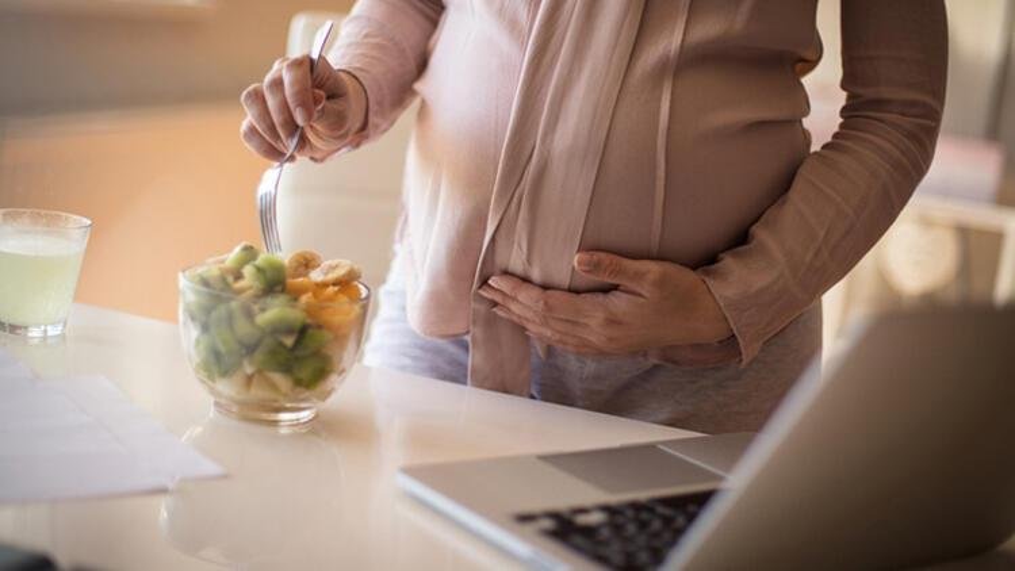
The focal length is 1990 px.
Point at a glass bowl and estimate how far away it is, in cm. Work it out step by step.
Position in the image: (269, 347)
Endpoints: (183, 340), (357, 353)
Span in pixels = sqrt((357 - 183)**2 + (353 - 340)**2) = 174 px
Actual span ~ 12.1 cm
Depth = focal length * actual span / span in pixels = 1990 * 12.1 / 174 = 138.4 cm
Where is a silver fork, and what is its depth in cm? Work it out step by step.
Position in the image: (274, 188)
Endpoints: (265, 248), (328, 20)
Span in pixels = sqrt((328 - 265)**2 + (248 - 20)**2) = 237 px
Actual span ~ 18.9 cm
Depth = focal length * actual span / span in pixels = 1990 * 18.9 / 237 = 158.7 cm
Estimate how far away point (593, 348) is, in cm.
157.5
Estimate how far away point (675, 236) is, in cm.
158.3
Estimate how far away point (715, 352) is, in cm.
161.8
